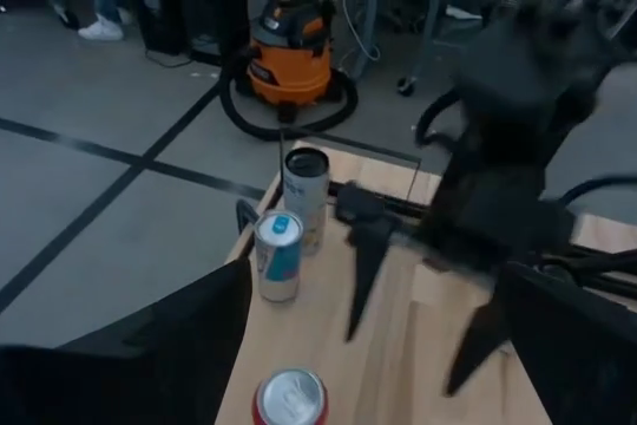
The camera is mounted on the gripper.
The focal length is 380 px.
TCP lateral offset to the pale can near (306, 161) (centimeters; count right as positive): -6.4
approach-axis distance from the gripper tips to the pale can near (306, 161) (centimeters): 36.3
